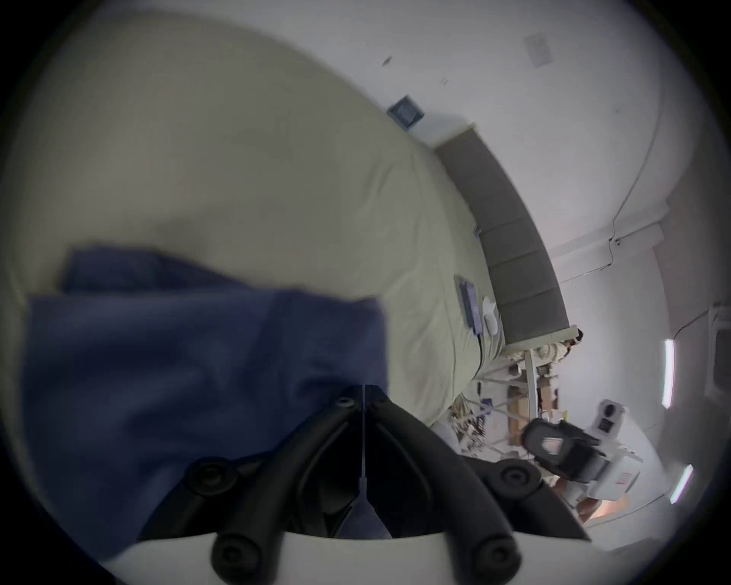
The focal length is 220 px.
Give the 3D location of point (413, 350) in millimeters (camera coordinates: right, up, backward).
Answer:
(63, -76, -273)

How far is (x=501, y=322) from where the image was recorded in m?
0.734

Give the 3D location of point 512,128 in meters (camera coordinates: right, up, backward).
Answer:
(0.983, 1.107, -0.942)

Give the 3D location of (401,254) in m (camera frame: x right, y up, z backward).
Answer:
(0.052, 0.057, -0.314)

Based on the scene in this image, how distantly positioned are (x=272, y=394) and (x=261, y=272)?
0.092 meters

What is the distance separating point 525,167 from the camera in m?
1.102

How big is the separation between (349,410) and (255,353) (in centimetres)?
8.1

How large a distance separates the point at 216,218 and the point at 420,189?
1.475 feet

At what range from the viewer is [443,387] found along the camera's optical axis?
0.308m

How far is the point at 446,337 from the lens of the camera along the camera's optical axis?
14.00 inches

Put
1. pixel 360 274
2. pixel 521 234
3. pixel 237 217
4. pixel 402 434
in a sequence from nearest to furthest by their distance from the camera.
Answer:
pixel 402 434, pixel 237 217, pixel 360 274, pixel 521 234

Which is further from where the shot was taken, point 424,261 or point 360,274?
point 424,261

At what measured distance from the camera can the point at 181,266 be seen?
0.116m

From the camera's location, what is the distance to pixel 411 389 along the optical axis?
248mm

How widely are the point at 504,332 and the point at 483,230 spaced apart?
438 mm

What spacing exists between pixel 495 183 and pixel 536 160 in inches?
32.36

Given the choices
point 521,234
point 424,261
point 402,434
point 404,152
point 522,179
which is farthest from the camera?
point 522,179

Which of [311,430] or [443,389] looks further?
[443,389]

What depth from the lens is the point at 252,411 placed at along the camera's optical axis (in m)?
0.113

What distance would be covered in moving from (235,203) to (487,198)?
3.279ft

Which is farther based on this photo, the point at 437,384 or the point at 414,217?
the point at 414,217

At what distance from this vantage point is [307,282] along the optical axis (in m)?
0.183

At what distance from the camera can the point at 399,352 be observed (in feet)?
0.819
